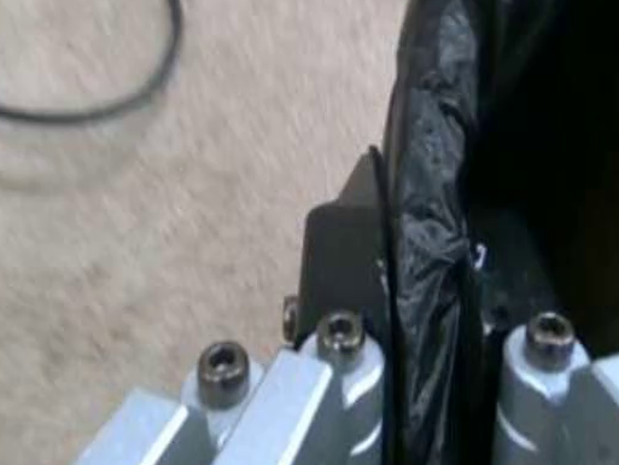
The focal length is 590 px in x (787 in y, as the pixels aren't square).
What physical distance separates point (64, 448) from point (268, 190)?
161 mm

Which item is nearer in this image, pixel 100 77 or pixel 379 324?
pixel 379 324

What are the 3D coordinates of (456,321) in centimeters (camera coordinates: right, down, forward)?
(2.5, 1.1, 9.9)

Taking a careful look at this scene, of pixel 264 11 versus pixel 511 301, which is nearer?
pixel 511 301

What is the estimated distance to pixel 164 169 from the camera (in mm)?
385

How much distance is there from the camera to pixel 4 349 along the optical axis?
1.142 ft

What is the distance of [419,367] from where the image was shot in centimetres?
9.6

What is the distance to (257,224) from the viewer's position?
37.9 cm

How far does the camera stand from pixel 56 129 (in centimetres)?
38.6

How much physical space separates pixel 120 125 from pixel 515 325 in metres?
0.343

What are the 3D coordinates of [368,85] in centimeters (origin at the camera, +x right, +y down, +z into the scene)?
(4.3, -7.8, 41.3)

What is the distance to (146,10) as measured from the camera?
16.37 inches

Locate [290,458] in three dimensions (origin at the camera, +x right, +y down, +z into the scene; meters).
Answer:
(-0.002, 0.020, 0.070)

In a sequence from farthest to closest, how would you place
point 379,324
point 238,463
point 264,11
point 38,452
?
point 264,11
point 38,452
point 379,324
point 238,463

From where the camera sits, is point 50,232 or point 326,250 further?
point 50,232

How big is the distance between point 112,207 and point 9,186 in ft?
0.206

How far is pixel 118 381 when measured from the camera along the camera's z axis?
348 millimetres

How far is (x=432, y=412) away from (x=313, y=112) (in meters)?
0.319

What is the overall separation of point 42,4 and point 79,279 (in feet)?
0.501

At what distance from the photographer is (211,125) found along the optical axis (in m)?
0.396

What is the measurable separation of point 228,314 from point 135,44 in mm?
157

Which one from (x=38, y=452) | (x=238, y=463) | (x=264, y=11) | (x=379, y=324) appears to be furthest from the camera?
(x=264, y=11)

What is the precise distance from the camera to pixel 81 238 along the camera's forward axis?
369 mm
